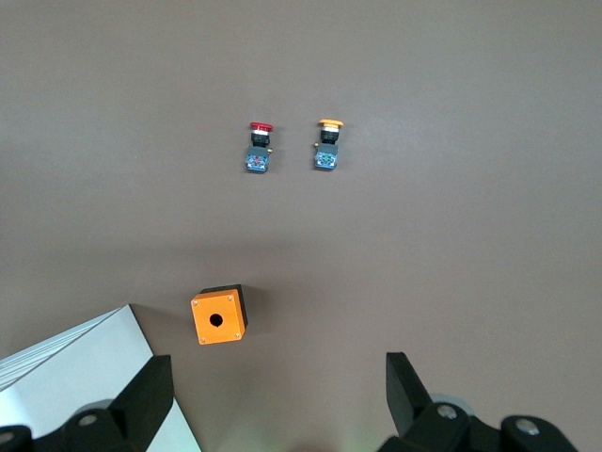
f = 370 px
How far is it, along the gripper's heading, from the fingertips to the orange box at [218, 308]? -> Roughly 414 millimetres
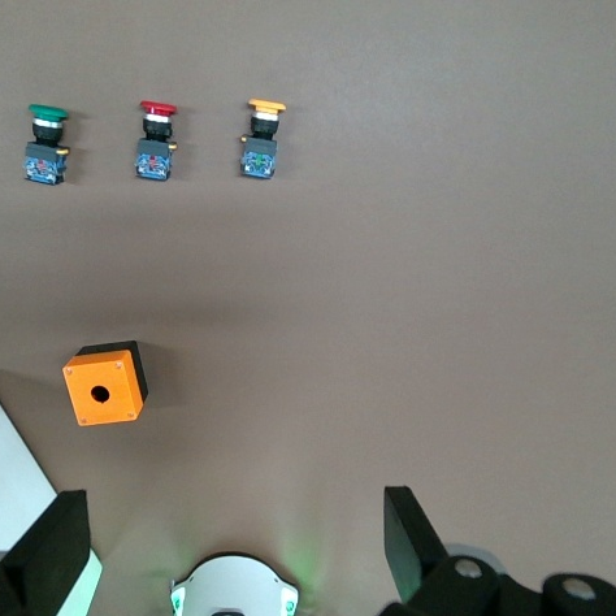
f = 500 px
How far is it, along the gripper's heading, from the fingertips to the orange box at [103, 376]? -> Roughly 406 millimetres
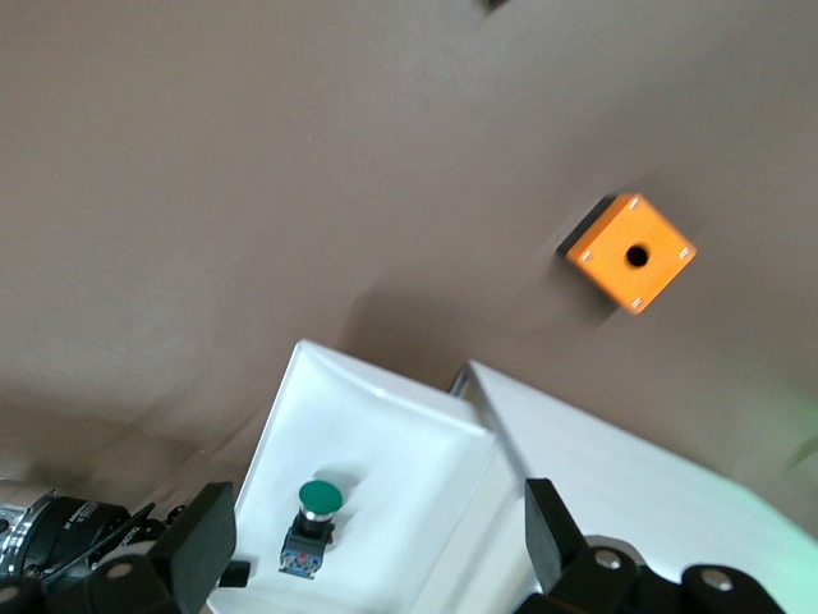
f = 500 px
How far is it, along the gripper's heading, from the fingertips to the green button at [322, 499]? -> Roughly 239 millimetres
